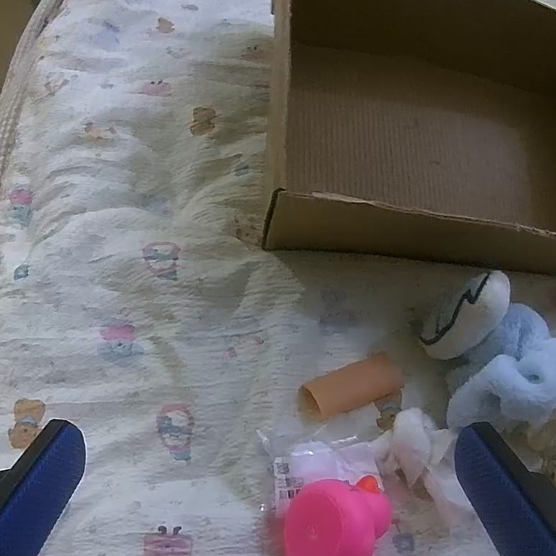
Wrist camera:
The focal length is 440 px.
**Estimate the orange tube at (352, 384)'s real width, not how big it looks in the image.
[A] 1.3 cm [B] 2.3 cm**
B

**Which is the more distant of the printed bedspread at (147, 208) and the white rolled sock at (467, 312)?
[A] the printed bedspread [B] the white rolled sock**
A

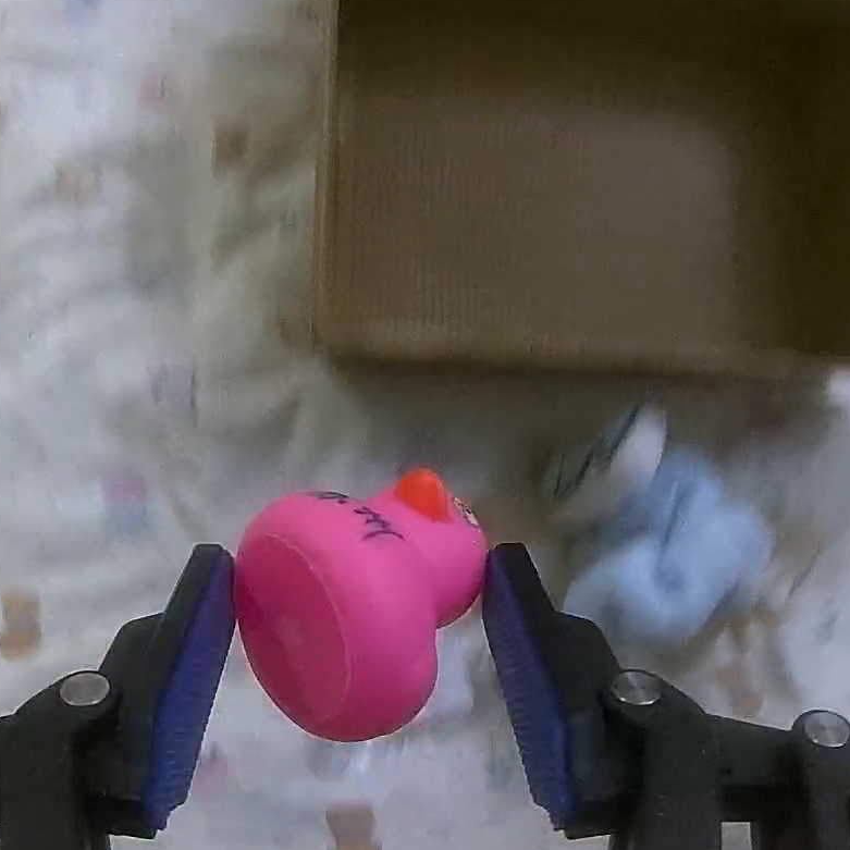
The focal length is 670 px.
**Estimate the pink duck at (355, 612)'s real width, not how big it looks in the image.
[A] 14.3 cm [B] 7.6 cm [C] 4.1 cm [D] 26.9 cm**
C

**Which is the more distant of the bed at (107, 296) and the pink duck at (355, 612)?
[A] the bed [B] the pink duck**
A

